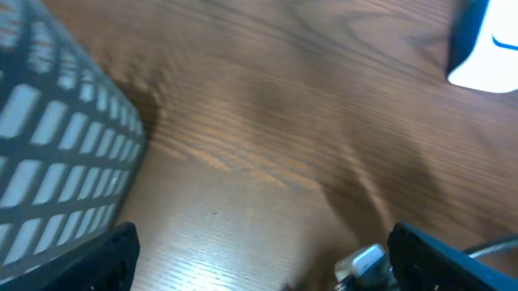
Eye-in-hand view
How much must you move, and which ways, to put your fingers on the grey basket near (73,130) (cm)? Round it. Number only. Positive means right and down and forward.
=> (-12, -1, +8)
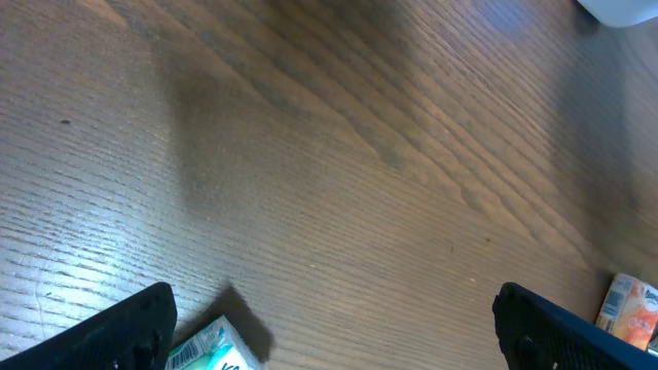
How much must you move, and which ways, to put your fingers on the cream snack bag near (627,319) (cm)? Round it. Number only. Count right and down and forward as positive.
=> (+30, +20, +17)
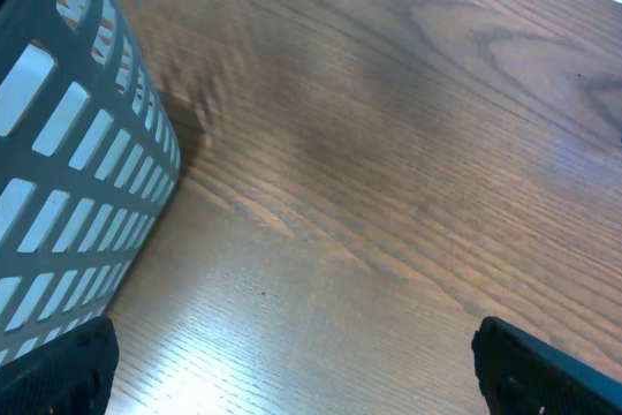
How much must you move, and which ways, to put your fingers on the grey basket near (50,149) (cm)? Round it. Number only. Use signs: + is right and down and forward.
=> (-8, -4, +5)
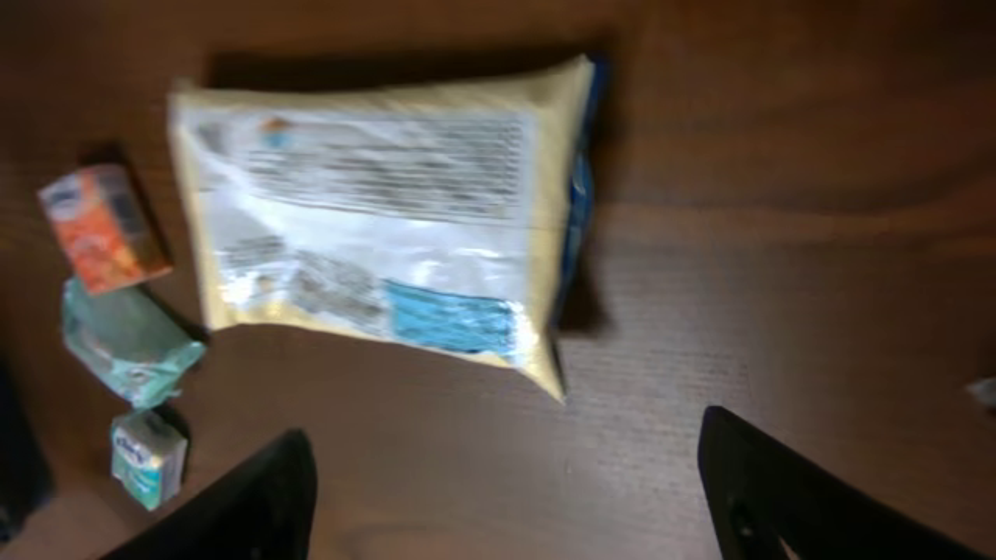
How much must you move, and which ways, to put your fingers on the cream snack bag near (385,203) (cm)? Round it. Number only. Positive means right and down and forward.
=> (-4, -2, +12)
